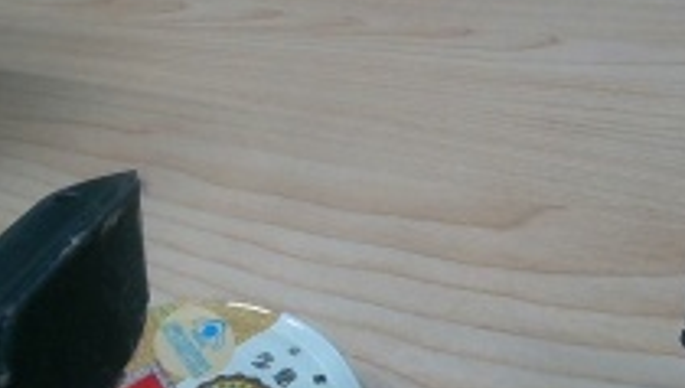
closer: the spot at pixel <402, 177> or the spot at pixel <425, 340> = The spot at pixel <425, 340>
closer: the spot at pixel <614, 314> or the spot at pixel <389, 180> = The spot at pixel <614, 314>
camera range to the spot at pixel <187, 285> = 18.5 cm
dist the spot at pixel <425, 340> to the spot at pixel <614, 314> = 4.4 cm
